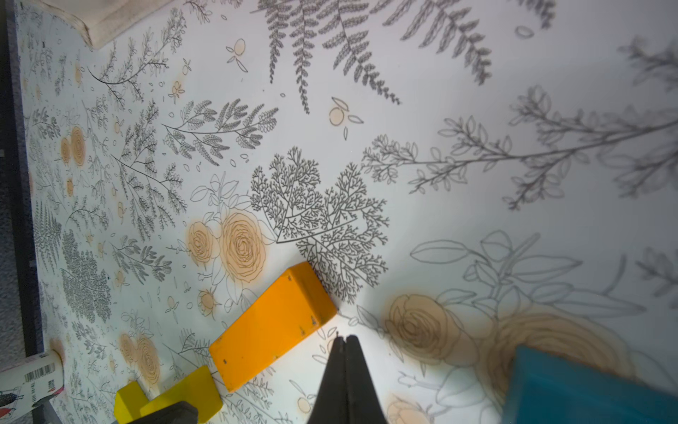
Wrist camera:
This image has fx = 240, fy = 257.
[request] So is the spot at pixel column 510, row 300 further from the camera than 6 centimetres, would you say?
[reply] Yep.
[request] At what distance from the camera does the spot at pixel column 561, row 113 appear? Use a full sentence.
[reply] Seen from the camera, the spot at pixel column 561, row 113 lies at a depth of 7.1 centimetres.
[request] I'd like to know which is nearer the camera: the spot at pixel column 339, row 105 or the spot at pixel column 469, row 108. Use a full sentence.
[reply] Between the spot at pixel column 339, row 105 and the spot at pixel column 469, row 108, the one more in the foreground is the spot at pixel column 469, row 108.
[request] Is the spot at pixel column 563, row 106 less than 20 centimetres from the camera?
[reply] Yep.
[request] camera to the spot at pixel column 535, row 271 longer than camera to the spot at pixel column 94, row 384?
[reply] Nope.
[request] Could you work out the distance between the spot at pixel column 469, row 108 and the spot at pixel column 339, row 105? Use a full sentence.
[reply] From the spot at pixel column 469, row 108 to the spot at pixel column 339, row 105 it is 5.2 centimetres.
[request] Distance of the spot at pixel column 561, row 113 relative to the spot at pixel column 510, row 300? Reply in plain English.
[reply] Straight-line distance, the spot at pixel column 510, row 300 to the spot at pixel column 561, row 113: 5.7 centimetres.
